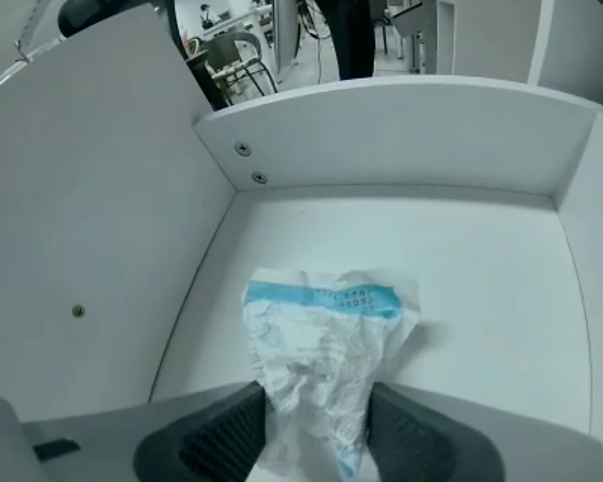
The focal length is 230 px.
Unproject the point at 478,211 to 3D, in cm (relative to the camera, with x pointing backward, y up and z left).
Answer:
(-13.9, 2.5, -12.7)

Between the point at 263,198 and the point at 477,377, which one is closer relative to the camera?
the point at 477,377

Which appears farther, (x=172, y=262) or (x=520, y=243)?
(x=172, y=262)

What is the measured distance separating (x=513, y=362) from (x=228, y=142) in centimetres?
24.9

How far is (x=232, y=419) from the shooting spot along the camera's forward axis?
63mm

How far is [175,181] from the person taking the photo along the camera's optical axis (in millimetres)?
166

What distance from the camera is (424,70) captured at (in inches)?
44.05

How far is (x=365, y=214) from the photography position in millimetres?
169

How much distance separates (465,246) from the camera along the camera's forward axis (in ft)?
0.42

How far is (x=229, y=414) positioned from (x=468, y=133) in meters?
0.19

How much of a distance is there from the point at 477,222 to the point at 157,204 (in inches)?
8.96

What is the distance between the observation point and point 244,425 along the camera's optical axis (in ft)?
0.22

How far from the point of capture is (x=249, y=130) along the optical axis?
0.556 feet

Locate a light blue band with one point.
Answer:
(321, 297)

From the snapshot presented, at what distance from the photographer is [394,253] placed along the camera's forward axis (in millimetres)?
143

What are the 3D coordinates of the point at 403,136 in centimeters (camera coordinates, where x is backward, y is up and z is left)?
(-13.9, 7.1, -6.6)

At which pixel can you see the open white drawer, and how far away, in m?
(403, 134), 0.138 m

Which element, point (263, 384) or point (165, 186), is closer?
point (263, 384)

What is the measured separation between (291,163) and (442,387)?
7.37 inches
